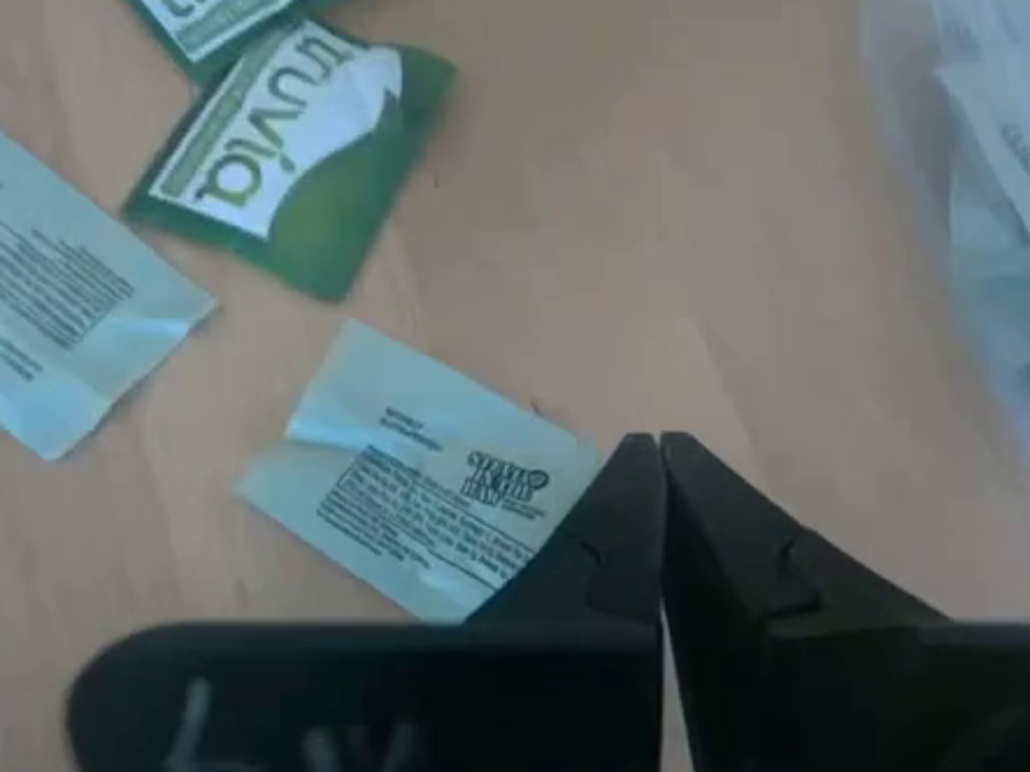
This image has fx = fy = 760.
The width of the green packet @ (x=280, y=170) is 3.9 cm.
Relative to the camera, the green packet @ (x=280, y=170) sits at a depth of 13.2 cm.
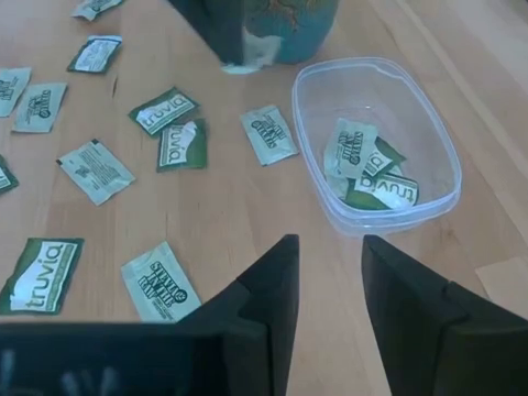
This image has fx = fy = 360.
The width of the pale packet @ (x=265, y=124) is 3.4 cm.
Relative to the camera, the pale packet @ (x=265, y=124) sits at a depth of 30.6 cm.
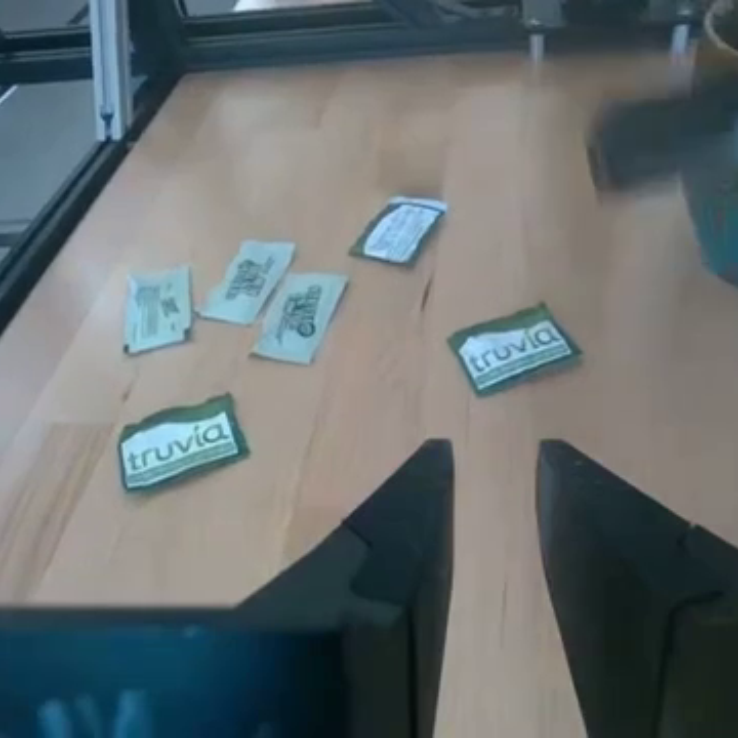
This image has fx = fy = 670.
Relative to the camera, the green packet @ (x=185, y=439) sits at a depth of 28.7 cm.
